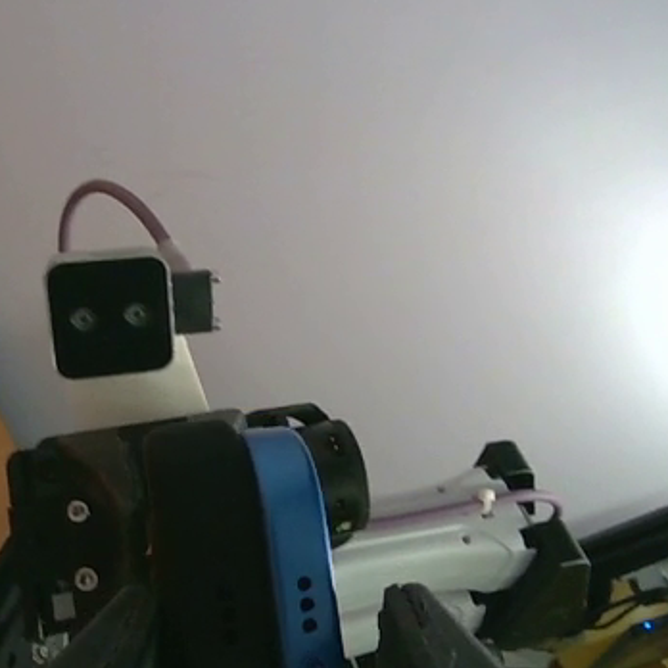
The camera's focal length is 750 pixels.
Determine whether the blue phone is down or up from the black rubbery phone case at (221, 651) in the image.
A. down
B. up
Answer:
B
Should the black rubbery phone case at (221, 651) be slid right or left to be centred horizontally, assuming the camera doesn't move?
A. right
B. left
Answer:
A
